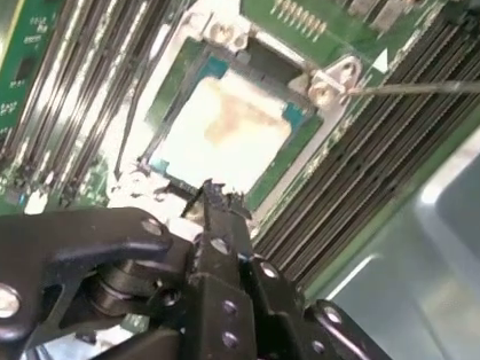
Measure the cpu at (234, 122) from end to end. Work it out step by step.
True size ≈ 4.8 cm
Edges: (196, 185), (258, 86)
Size in pixels = sqrt((258 - 196)^2 + (185 - 86)^2) = 117 px
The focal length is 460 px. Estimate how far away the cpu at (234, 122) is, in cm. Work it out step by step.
Depth = focal length * true size / size in pixels = 460 * 4.8 / 117 = 18.9 cm
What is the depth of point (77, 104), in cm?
18.4
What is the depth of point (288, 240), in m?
0.22
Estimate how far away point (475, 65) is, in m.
0.17
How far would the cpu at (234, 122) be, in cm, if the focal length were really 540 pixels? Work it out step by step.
Depth = focal length * true size / size in pixels = 540 * 4.8 / 117 = 22.2 cm
